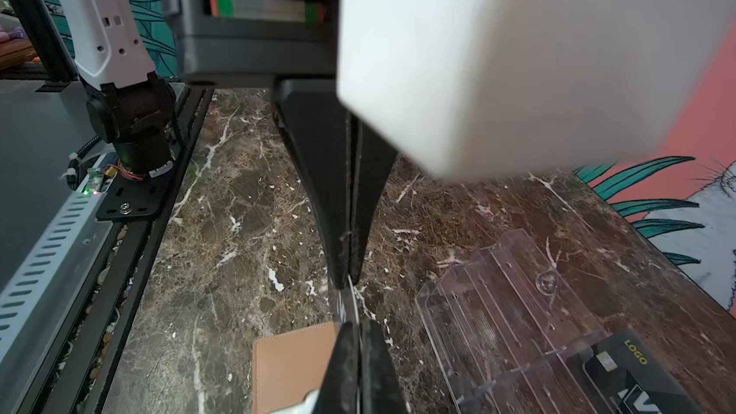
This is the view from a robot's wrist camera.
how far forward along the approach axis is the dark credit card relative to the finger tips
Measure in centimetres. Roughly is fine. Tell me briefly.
The dark credit card: 6 cm.
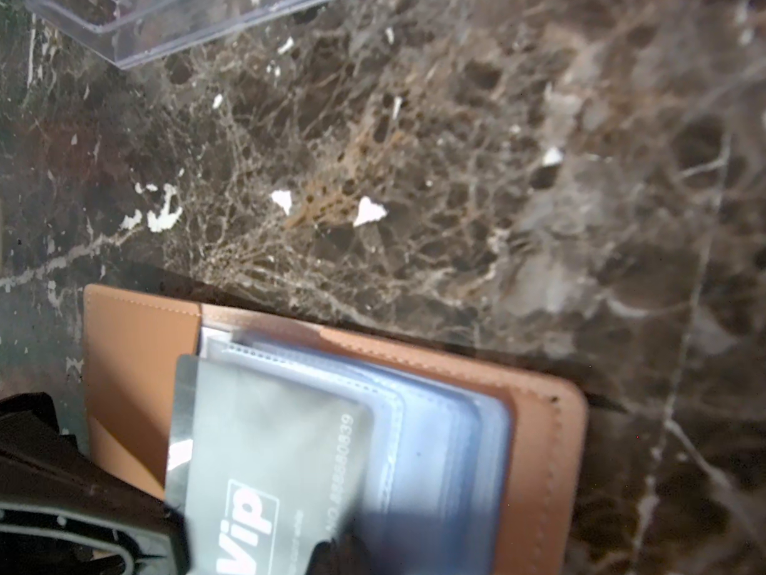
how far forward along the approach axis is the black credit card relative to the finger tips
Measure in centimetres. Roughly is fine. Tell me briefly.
The black credit card: 1 cm.
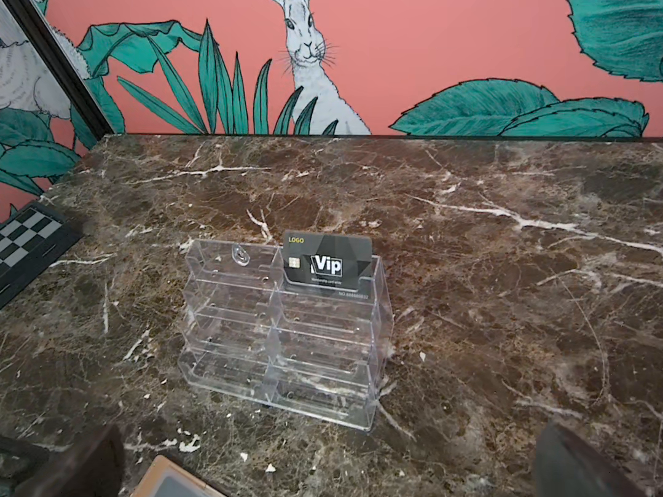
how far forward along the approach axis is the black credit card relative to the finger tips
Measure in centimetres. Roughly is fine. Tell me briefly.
The black credit card: 25 cm.
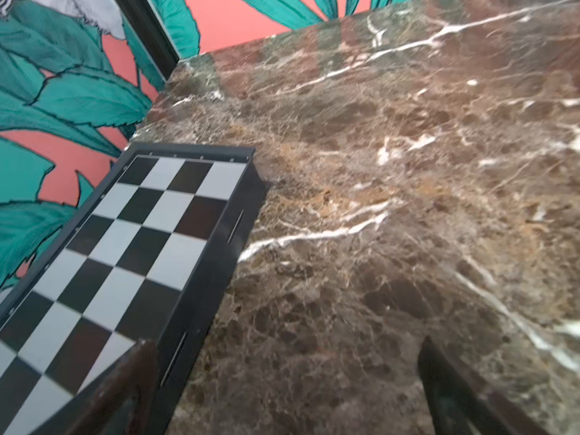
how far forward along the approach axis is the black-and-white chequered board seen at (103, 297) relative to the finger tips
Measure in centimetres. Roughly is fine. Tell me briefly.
The black-and-white chequered board: 5 cm.
